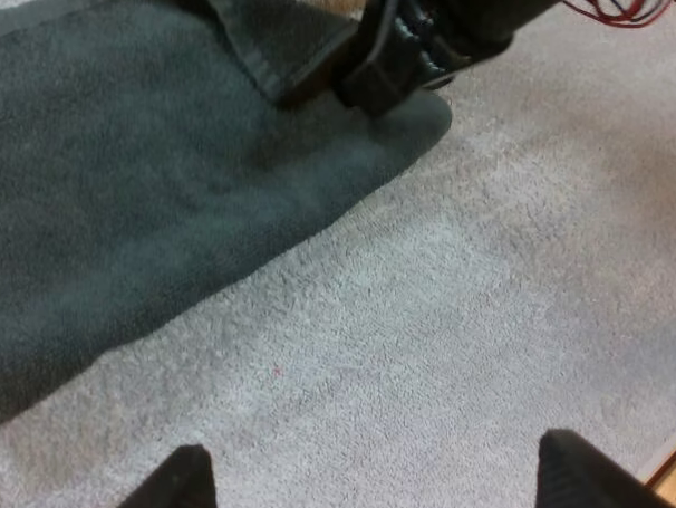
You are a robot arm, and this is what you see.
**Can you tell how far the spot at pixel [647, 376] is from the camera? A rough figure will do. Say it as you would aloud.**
sixteen inches

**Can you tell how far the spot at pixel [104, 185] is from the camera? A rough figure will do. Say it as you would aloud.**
twelve inches

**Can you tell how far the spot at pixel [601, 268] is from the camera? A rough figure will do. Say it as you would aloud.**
sixteen inches

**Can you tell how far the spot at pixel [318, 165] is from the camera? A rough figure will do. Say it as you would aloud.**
fourteen inches

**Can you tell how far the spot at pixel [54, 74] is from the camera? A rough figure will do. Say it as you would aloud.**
twelve inches

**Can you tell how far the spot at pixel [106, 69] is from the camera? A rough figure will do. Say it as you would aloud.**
thirteen inches

